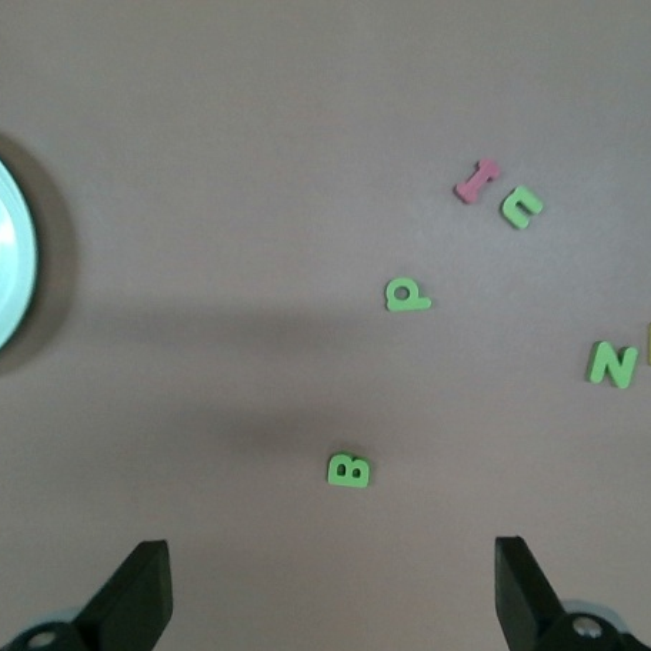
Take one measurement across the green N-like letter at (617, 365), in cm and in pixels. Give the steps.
True size: about 3.4 cm
Edges: (589, 360), (634, 369)
Size in pixels = sqrt((634 - 589)^2 + (369 - 360)^2) = 46 px
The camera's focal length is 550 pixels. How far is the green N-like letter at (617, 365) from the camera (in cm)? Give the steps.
Depth = focal length * true size / size in pixels = 550 * 3.4 / 46 = 40.7 cm
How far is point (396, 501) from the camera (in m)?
0.433
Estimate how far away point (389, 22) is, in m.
0.392
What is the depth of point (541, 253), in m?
0.408
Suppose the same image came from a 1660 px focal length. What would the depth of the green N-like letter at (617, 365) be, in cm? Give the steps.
Depth = focal length * true size / size in pixels = 1660 * 3.4 / 46 = 122.7 cm
